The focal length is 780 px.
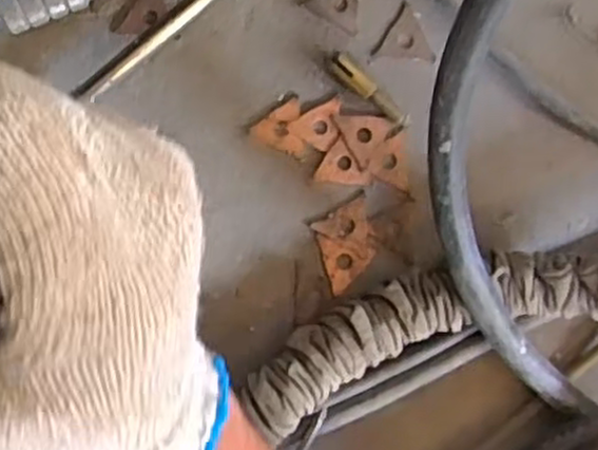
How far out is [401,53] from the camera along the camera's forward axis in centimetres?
52.2

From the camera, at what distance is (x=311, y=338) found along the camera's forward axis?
0.504 metres

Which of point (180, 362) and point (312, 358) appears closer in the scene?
point (180, 362)

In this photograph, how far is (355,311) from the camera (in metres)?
0.500

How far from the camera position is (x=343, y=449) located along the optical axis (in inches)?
20.82

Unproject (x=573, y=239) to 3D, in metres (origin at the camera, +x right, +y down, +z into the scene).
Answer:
(0.183, 0.007, 0.557)

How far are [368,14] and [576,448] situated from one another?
302 millimetres

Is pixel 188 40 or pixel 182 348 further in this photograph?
pixel 188 40

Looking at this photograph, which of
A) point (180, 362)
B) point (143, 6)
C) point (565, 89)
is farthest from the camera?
point (565, 89)

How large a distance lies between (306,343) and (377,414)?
2.86 inches

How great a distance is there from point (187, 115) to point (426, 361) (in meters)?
0.220

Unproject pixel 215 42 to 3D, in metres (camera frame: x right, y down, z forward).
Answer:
(-0.055, -0.119, 0.502)

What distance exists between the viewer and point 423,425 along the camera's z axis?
0.543 m

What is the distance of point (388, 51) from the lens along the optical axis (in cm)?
52.2

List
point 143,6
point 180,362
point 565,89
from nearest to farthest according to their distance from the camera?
point 180,362 → point 143,6 → point 565,89

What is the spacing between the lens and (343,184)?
51.9cm

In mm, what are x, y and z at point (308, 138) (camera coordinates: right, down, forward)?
(6, -57, 512)

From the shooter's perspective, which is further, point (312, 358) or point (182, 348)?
point (312, 358)

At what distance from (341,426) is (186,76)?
0.799 feet

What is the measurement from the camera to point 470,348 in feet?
1.734

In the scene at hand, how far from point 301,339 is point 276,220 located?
0.249 ft

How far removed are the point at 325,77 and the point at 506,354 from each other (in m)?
0.207

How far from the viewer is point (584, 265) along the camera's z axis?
0.506 meters
